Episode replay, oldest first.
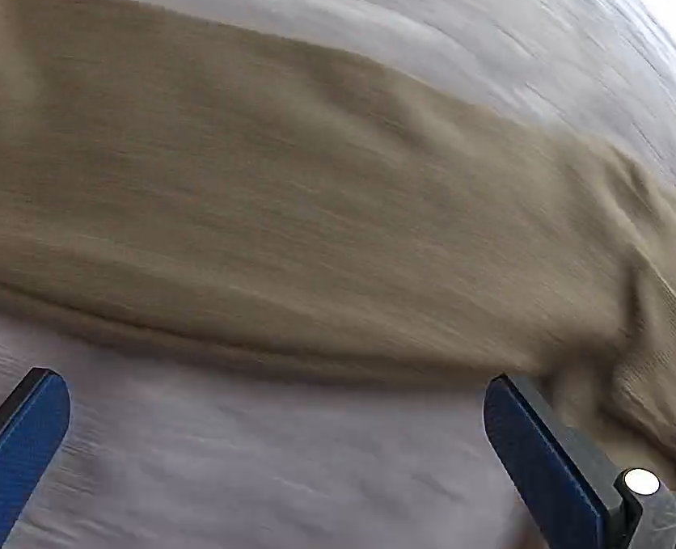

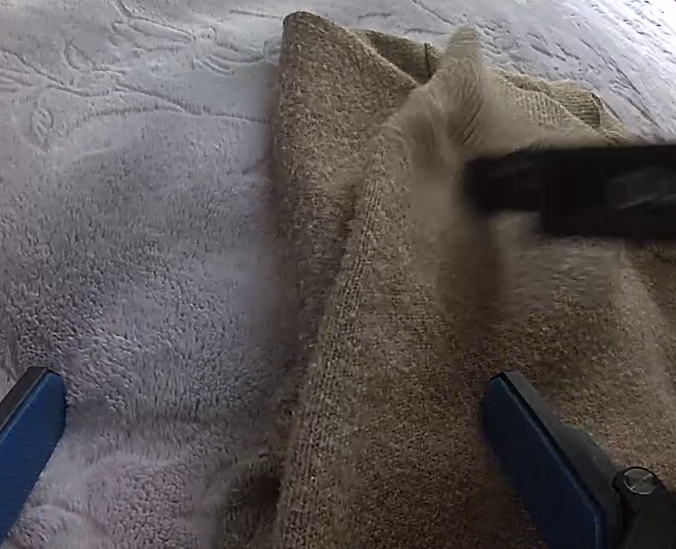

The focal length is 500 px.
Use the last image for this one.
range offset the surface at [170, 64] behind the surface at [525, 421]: 54 millimeters.
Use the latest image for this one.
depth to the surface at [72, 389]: 81 millimeters.
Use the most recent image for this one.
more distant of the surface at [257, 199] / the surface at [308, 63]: The surface at [308, 63].
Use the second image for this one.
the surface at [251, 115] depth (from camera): 142 millimeters.
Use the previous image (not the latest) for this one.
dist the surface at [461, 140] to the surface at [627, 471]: 151 millimeters.
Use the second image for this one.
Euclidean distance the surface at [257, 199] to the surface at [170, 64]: 64 millimeters.
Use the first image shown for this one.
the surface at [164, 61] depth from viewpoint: 139 millimeters.
